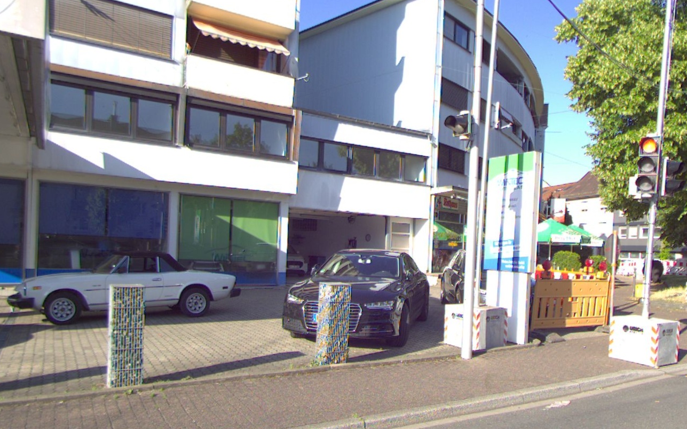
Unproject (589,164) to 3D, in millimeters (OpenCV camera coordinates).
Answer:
(8232, -1628, 17286)

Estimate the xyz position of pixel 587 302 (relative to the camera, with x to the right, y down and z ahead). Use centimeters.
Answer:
(492, 170, 1021)

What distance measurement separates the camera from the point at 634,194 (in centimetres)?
798

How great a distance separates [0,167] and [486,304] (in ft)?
43.7

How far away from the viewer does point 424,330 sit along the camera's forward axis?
363 inches

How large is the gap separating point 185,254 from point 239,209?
2.27m

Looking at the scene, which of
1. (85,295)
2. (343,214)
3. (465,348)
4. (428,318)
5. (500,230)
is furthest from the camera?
(343,214)

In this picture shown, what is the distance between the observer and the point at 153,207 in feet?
54.3

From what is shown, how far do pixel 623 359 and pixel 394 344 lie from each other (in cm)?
336

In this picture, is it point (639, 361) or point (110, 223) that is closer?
point (639, 361)

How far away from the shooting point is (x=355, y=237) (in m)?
24.3

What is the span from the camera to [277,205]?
60.2 feet

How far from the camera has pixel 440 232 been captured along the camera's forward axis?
2234 centimetres

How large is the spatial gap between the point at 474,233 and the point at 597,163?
36.5 feet

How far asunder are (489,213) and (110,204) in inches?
460

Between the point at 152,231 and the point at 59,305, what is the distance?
7222 millimetres

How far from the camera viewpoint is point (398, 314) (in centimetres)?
783

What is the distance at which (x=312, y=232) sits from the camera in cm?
2662

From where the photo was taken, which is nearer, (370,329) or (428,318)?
(370,329)

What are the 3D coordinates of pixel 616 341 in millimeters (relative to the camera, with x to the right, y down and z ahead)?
(4165, 1859, 7685)

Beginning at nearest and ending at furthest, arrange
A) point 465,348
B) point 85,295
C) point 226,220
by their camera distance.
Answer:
point 465,348
point 85,295
point 226,220

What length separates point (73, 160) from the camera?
14853mm

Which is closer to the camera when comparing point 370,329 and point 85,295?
point 370,329
